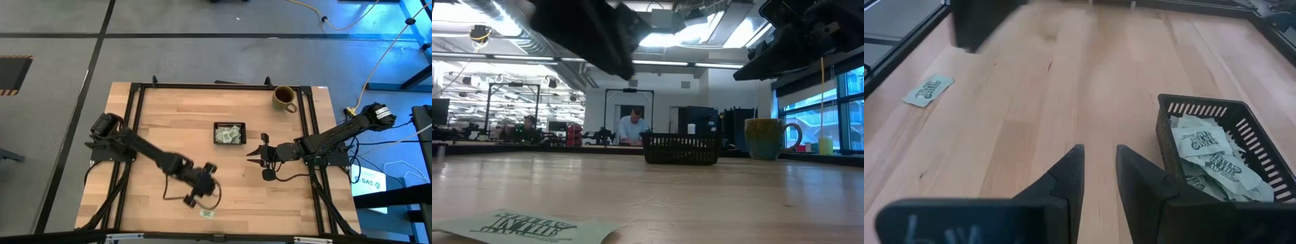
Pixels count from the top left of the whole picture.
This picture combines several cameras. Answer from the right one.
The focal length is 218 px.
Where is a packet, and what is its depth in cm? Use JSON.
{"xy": [928, 89], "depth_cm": 30.4}
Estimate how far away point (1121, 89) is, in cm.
34.5
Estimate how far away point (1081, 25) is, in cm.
46.5
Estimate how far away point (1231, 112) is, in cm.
27.2
